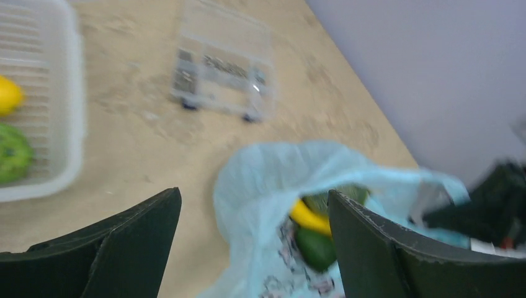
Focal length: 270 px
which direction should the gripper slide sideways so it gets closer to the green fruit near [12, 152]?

left

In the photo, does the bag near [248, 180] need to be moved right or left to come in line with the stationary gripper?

right

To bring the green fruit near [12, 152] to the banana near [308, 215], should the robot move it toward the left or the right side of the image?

right

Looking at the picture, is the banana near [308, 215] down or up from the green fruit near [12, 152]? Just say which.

down

